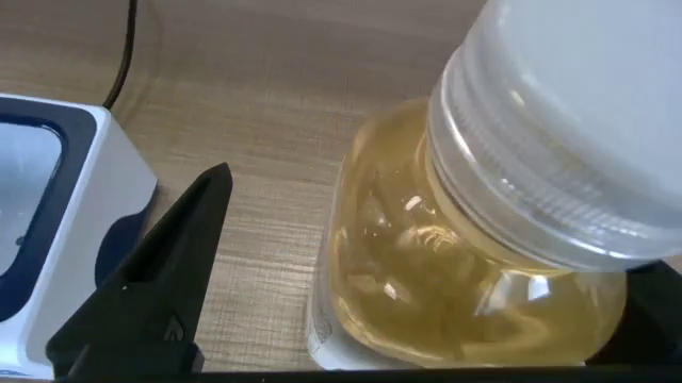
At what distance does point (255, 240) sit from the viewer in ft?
0.677

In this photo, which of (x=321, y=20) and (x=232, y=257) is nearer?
(x=232, y=257)

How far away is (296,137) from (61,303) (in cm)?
16.2

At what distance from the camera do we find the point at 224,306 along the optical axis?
7.31 inches

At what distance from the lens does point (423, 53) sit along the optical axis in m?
0.318

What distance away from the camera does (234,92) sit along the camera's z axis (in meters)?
0.261

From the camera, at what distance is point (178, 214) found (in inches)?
3.55

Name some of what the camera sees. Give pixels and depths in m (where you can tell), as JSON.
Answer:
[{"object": "scanner", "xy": [43, 181], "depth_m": 0.138}, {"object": "bottle", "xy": [458, 266]}]

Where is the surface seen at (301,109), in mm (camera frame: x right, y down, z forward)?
(-29, -62, 263)

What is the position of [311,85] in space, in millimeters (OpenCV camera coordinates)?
(-22, -84, 277)

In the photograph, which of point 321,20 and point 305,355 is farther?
point 321,20

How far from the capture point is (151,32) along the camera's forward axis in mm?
277

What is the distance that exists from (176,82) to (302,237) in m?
0.153

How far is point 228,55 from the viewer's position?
0.278 m

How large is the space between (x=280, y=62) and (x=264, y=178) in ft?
0.367

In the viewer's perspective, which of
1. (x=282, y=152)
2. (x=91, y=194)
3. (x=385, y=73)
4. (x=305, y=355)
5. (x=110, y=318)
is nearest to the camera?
(x=110, y=318)

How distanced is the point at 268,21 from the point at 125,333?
30.0 centimetres

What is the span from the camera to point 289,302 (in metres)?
0.192
